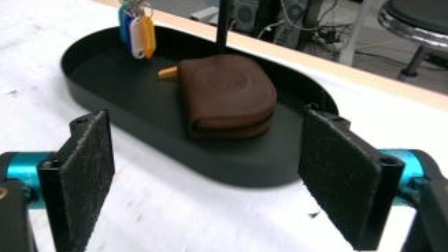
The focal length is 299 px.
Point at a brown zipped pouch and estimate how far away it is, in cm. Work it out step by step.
Position in the image: (226, 96)
Edges: (184, 104), (273, 89)
Size in the image = sqrt((273 - 184)^2 + (104 - 89)^2) = 90 px
Real size: about 8.3 cm
Depth = focal length * real size / size in the image = 299 * 8.3 / 90 = 27.6 cm
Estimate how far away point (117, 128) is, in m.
0.284
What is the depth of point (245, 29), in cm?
158.7
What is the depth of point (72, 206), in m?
0.076
